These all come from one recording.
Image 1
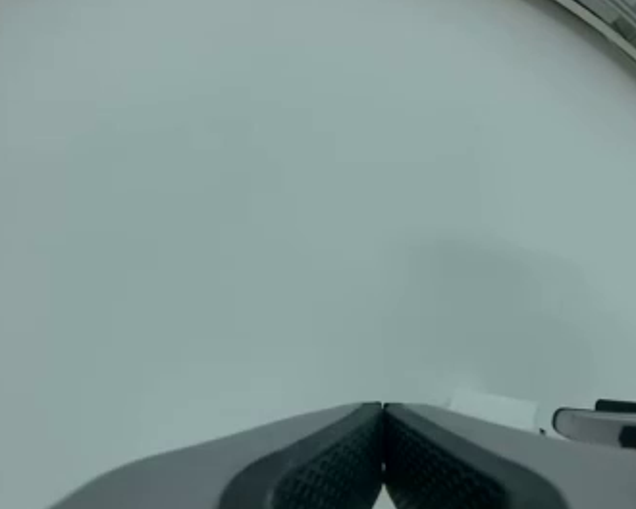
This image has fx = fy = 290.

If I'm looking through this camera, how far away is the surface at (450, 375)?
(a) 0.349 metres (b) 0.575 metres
a
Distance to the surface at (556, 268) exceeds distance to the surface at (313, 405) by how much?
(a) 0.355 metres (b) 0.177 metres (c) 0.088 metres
c
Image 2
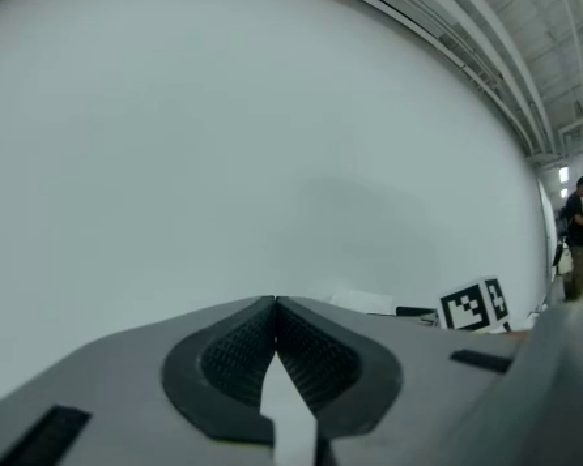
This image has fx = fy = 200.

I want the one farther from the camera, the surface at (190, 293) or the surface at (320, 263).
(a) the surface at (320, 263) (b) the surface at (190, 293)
a
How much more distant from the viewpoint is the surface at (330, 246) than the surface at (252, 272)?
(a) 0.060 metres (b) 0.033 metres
a
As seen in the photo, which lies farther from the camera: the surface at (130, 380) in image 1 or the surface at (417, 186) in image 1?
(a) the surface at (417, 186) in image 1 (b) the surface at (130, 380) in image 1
a
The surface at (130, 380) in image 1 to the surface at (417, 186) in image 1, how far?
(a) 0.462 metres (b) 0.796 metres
a
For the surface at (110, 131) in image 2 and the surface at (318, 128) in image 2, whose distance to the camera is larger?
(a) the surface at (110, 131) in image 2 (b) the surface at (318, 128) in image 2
b
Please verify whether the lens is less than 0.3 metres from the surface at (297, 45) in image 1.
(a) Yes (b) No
b
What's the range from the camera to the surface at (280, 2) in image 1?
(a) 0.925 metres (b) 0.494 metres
b
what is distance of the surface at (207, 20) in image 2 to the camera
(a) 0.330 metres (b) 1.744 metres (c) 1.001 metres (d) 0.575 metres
a
